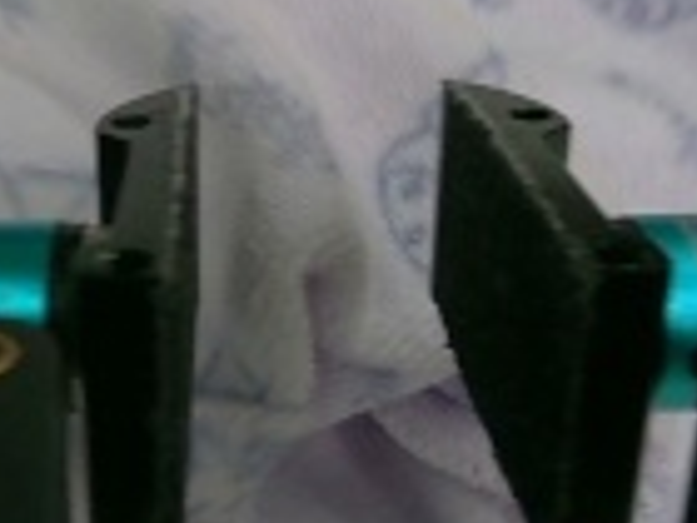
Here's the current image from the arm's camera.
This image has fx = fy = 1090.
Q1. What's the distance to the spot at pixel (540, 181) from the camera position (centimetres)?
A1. 8.8 centimetres from the camera.

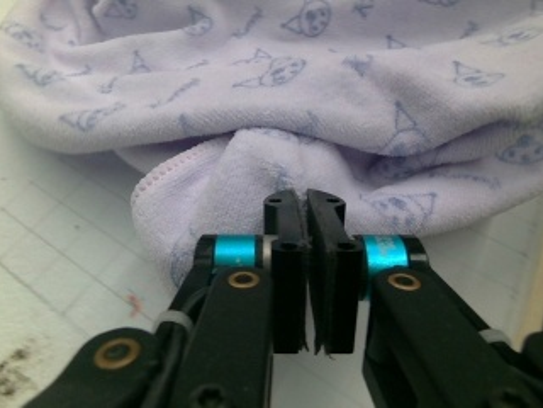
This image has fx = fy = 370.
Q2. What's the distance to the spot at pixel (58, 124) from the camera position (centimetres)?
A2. 16.3 centimetres from the camera.

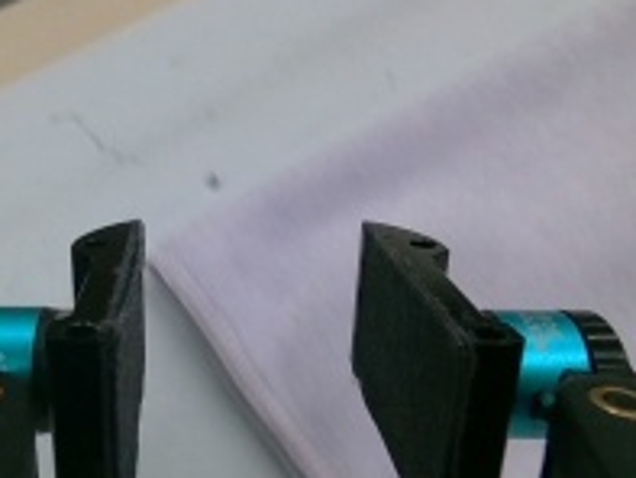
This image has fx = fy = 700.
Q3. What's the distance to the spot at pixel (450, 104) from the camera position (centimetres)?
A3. 26.7 centimetres from the camera.

